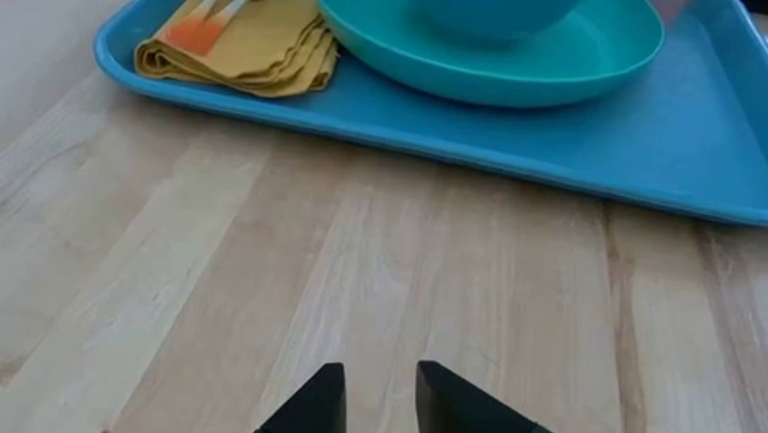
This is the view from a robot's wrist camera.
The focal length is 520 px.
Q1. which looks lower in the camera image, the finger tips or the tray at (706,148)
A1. the finger tips

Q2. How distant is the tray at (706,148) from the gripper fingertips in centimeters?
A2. 33.3 centimetres

